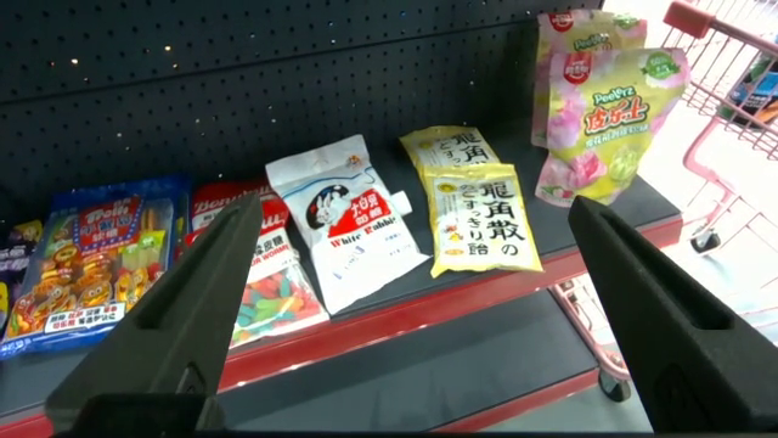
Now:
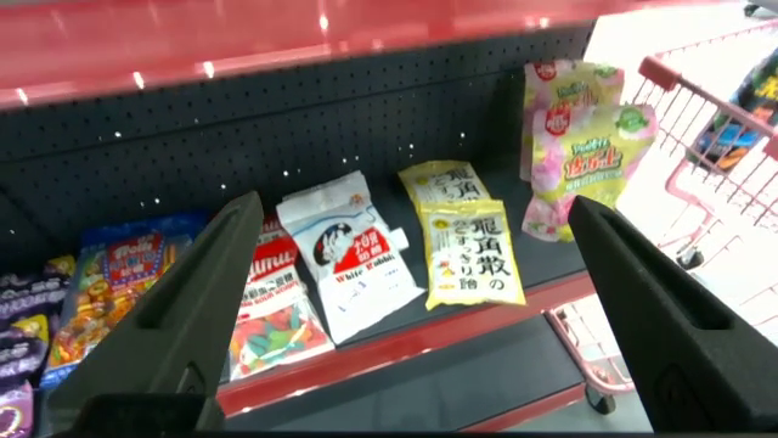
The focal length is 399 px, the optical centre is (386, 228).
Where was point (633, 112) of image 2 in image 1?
[662, 57]
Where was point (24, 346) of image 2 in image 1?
out of view
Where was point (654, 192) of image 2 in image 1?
[672, 166]
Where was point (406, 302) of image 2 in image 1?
[409, 269]
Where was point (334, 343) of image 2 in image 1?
[329, 313]
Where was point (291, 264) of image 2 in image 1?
[281, 227]
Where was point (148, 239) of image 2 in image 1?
[125, 202]
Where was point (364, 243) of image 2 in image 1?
[362, 206]
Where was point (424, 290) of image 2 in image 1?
[429, 256]
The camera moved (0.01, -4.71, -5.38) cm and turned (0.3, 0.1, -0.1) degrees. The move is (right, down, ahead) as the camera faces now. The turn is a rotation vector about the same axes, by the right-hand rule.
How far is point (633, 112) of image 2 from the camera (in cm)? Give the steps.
Same point in image 1: (662, 57)
Lens distortion: small
Without the rotation = (662, 57) rotated by (-0.3, -0.1, 0.1) degrees = (661, 60)
Disparity in y = 60 - 112 = -52 px
Pixels from centre = 60 - 228 = -168 px
Depth = (focal length * move down - pixels from centre * move ahead) / disparity = (399 * (-4.71) - (-168) * (-5.38)) / (-52) = (-1879.29 - 903.84) / (-52) = -2783.13 / (-52) = 53.5 cm
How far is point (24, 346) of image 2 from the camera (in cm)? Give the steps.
Same point in image 1: out of view, so can't triangulate
Depth by eye ~ 48.8 cm
